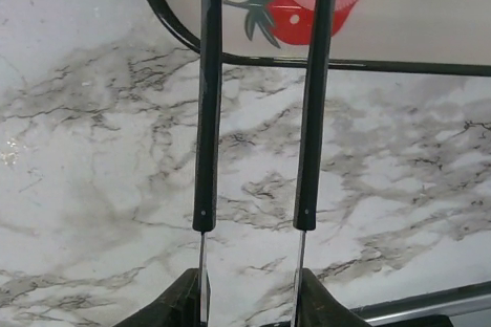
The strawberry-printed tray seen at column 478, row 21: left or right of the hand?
Right!

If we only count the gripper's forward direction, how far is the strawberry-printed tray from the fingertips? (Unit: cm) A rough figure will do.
12 cm forward.

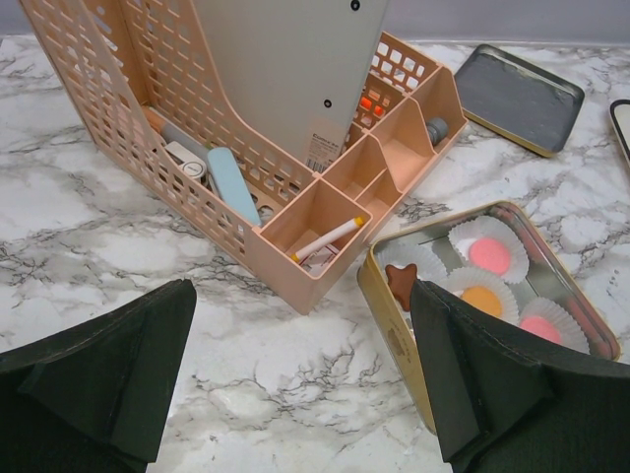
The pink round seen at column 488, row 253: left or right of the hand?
Right!

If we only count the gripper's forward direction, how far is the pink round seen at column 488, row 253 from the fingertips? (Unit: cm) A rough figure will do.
18 cm forward.

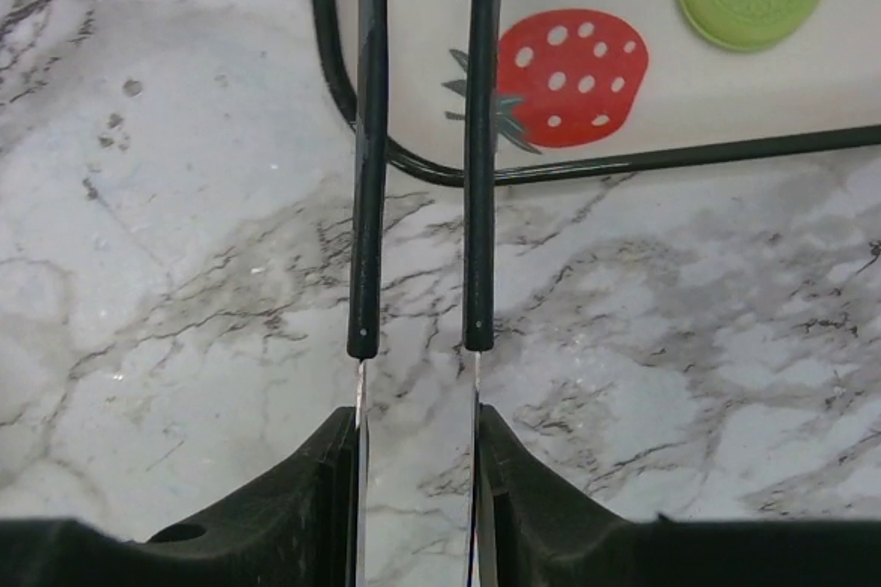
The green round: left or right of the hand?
Right!

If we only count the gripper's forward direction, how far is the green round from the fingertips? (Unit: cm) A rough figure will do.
11 cm forward.

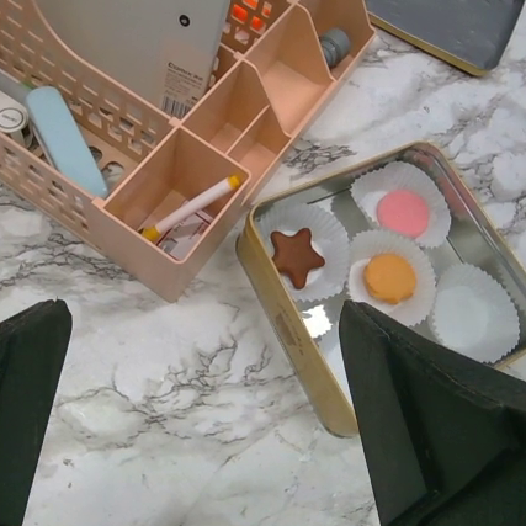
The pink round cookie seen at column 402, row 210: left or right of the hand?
Right!

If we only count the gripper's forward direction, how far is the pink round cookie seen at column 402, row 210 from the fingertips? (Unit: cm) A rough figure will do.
22 cm forward.

